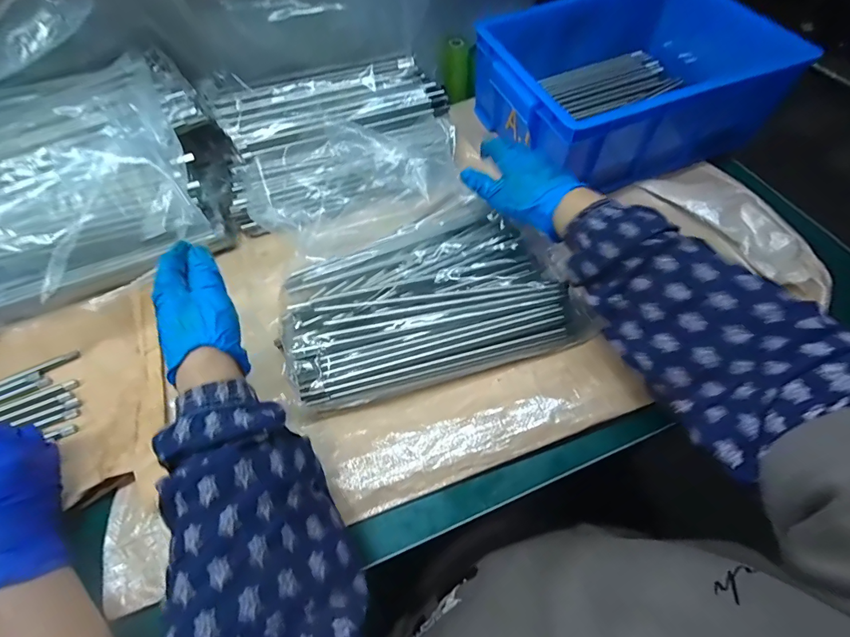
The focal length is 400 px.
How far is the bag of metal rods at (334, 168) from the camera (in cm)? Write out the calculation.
Edges: (236, 180), (451, 135)
Real span ≈ 28.6 cm
Span in the image = √((451 − 236)² + (180 − 135)²) = 220 px
Distance = focal length × real span ÷ span in the image = 400 × 28.6 ÷ 220 = 52.0 cm
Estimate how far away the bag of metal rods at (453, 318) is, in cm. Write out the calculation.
Edges: (279, 342), (558, 264)
Real span ≈ 31.0 cm
Span in the image = √((558 − 279)² + (342 − 264)²) = 290 px
Distance = focal length × real span ÷ span in the image = 400 × 31.0 ÷ 290 = 42.8 cm
